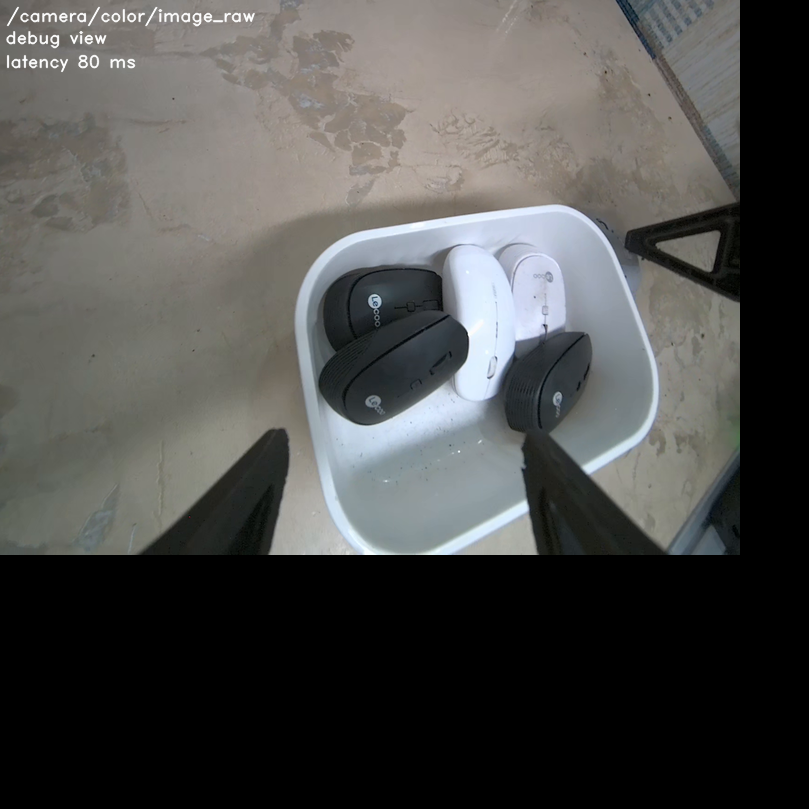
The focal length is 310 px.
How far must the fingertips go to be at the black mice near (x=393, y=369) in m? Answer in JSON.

{"result_m": 0.08}

